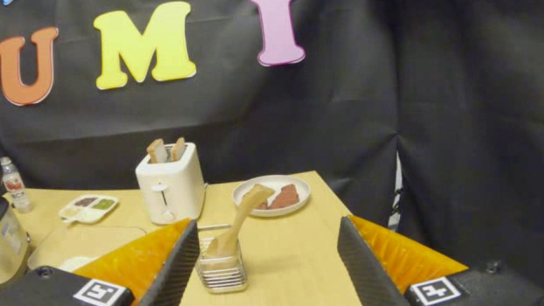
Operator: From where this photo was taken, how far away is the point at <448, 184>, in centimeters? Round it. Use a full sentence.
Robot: Seen from the camera, the point at <448, 184> lies at a depth of 82 cm.
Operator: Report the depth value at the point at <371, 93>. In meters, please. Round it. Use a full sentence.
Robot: Measured from the camera, the point at <371, 93> is 1.00 m away.
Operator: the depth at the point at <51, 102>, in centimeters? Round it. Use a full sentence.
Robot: The distance from the camera to the point at <51, 102> is 78 cm.
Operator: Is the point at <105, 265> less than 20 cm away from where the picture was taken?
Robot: Yes
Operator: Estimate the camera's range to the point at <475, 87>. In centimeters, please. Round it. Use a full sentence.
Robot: Along the camera's viewing axis, the point at <475, 87> is 64 cm out.
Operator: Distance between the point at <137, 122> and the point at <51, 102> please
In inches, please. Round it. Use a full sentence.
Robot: The direct distance between the point at <137, 122> and the point at <51, 102> works out to 14 in.
